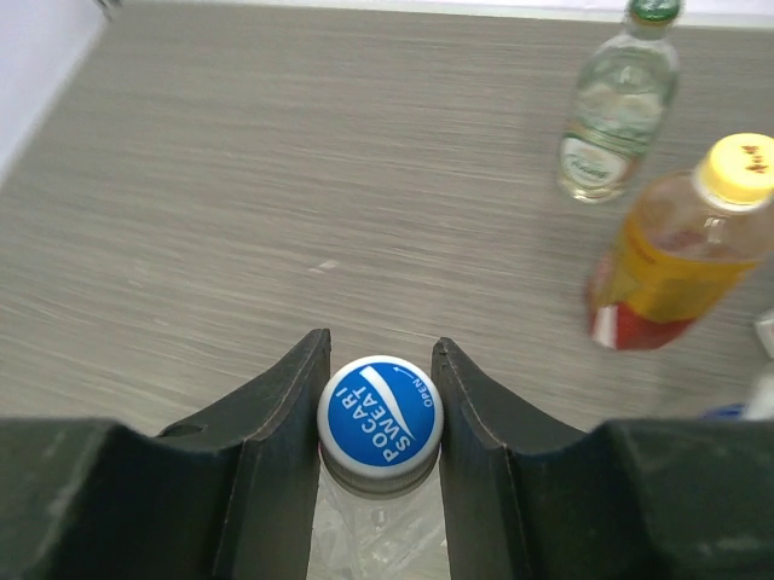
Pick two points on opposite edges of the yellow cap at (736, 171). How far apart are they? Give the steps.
Real size ≈ 3.0 cm
Opposite edges: (736, 134), (736, 203)
Size in pixels = 203 - 134 = 69 px
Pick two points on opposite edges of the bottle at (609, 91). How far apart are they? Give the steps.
Real size ≈ 6.2 cm
Opposite edges: (579, 78), (666, 115)
Size in pixels = √((666 - 579)² + (115 - 78)²) = 95 px
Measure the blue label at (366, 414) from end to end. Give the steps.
Real size ≈ 2.5 cm
Opposite edges: (328, 414), (434, 414)
Size in pixels = 434 - 328 = 106 px
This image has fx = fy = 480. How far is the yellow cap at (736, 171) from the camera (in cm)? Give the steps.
Distance from the camera = focal length · real size / size in pixels = 480 · 3.0 / 69 = 20.9 cm
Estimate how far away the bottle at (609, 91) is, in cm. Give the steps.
Distance from the camera = focal length · real size / size in pixels = 480 · 6.2 / 95 = 31.3 cm
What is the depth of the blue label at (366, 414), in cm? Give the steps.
Distance from the camera = focal length · real size / size in pixels = 480 · 2.5 / 106 = 11.3 cm
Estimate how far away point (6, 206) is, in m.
0.529
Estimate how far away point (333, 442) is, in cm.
10.6
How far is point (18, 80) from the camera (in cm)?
59.7
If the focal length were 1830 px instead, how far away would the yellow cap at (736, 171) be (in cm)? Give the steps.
Distance from the camera = focal length · real size / size in pixels = 1830 · 3.0 / 69 = 79.6 cm
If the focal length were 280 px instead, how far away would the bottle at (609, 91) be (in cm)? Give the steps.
Distance from the camera = focal length · real size / size in pixels = 280 · 6.2 / 95 = 18.3 cm
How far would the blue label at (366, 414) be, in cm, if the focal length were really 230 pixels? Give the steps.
Distance from the camera = focal length · real size / size in pixels = 230 · 2.5 / 106 = 5.4 cm
